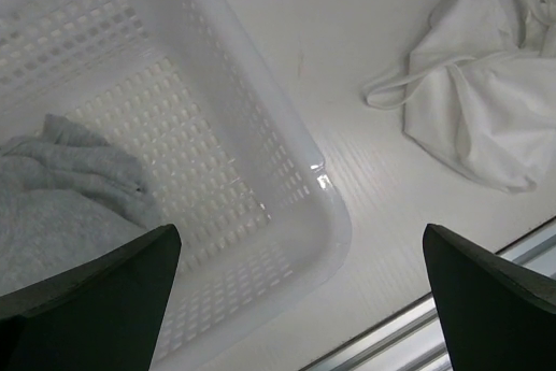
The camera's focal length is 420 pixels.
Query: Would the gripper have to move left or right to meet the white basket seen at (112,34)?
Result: left
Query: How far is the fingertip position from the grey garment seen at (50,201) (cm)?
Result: 22.1
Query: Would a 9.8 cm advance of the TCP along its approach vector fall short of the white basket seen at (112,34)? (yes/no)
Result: Yes.
